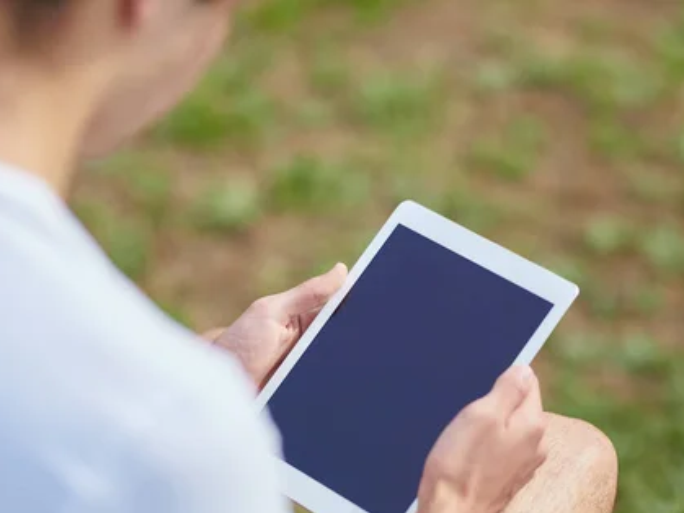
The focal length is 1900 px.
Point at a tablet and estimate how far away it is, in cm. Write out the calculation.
Pixel: (402, 366)
Edges: (304, 504), (490, 242)
Apparent size = √((490 - 304)² + (504 - 242)²) = 321 px
True size ≈ 23.0 cm
Distance from the camera = focal length · true size / apparent size = 1900 · 23.0 / 321 = 136.1 cm
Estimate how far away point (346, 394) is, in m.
1.360
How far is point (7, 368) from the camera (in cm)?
95.1
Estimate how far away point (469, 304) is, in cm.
137.8
